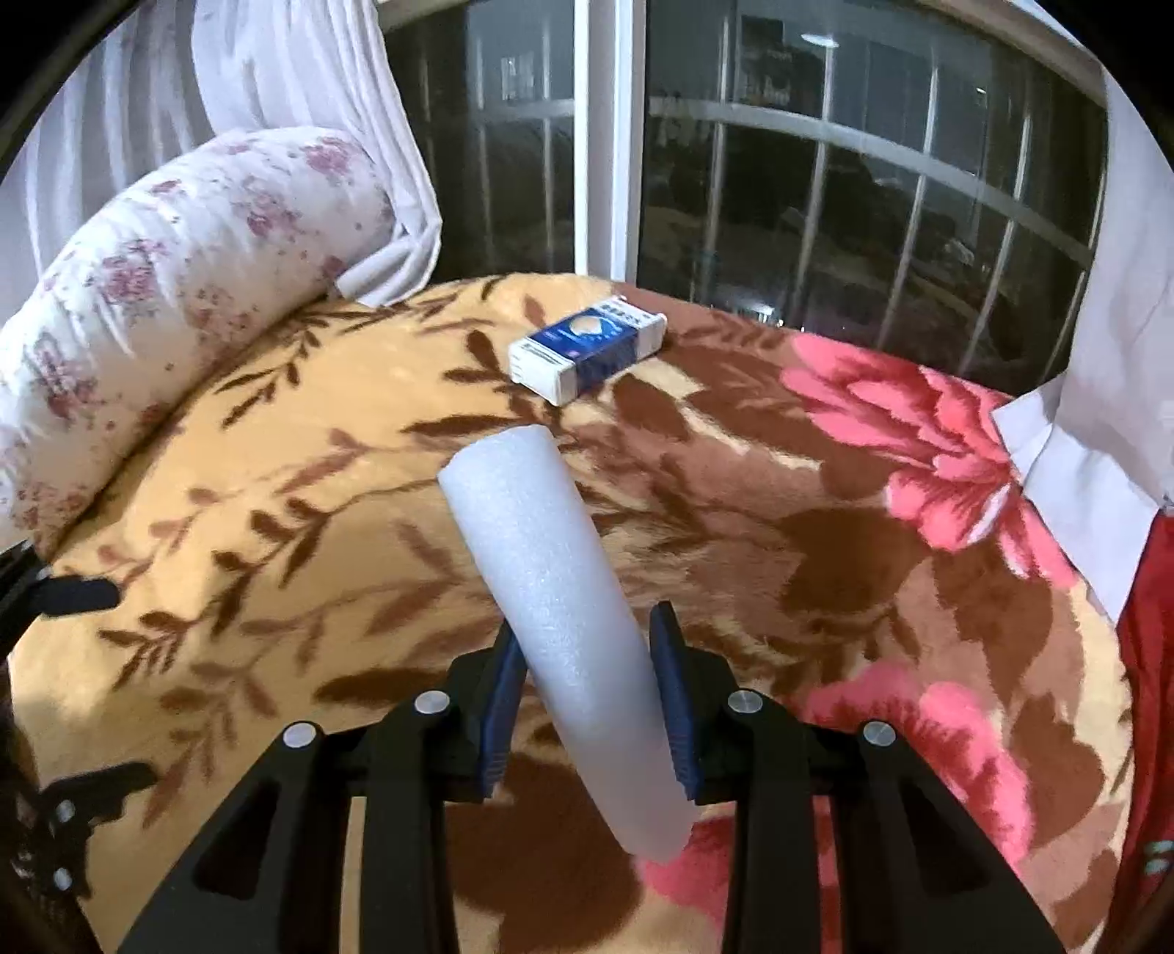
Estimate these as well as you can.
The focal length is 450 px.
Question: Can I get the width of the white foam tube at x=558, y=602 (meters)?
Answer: Around 0.028 meters, I'd say.

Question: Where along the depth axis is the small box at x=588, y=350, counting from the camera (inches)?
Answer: The camera is 11.8 inches from the small box at x=588, y=350.

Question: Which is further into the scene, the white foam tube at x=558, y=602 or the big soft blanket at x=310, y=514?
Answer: The big soft blanket is the farther one.

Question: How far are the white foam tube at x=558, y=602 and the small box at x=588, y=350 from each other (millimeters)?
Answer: My estimate is 238 millimeters.

